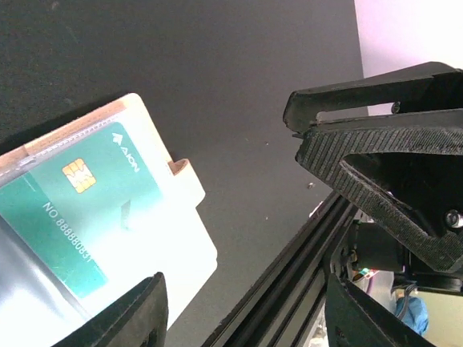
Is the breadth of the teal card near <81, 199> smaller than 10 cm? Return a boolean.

true

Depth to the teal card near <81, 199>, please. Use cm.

11.9

